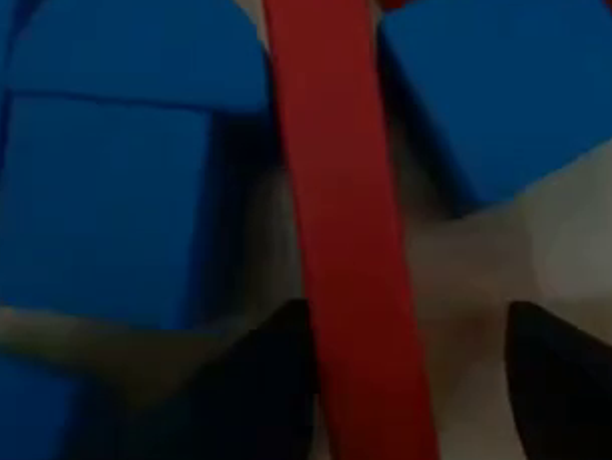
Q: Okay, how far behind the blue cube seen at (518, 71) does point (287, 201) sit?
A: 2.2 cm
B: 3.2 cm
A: B
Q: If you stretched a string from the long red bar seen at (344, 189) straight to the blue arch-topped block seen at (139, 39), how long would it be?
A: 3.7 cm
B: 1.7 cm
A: A
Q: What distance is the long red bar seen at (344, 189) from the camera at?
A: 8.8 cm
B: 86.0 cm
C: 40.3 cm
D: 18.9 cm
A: A
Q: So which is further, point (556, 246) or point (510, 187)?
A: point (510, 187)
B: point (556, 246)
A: B
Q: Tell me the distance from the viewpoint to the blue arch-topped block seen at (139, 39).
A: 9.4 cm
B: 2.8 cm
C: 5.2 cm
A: A
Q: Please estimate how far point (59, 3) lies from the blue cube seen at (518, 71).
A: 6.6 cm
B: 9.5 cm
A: A
